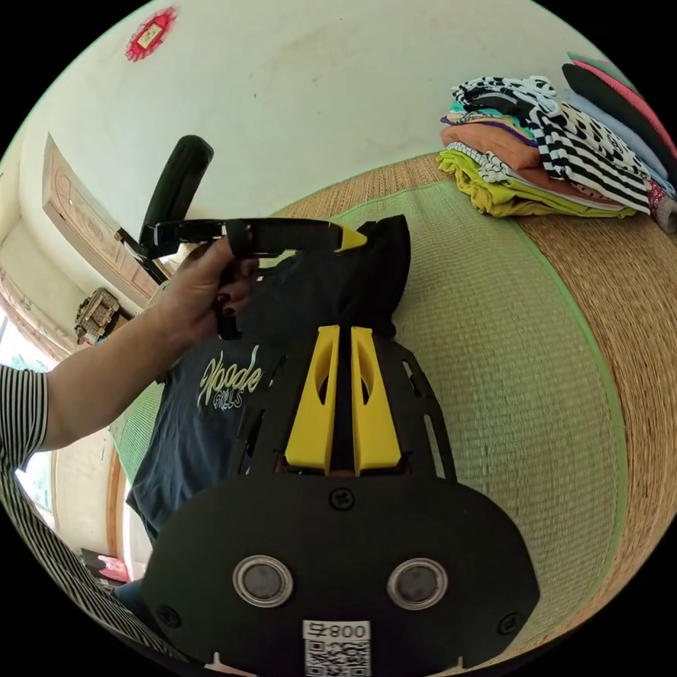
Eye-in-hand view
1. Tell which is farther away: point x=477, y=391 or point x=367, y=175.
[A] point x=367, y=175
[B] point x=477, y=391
A
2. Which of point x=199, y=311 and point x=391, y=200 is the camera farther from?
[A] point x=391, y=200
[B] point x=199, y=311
A
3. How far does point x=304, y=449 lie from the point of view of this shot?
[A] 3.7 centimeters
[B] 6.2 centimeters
B
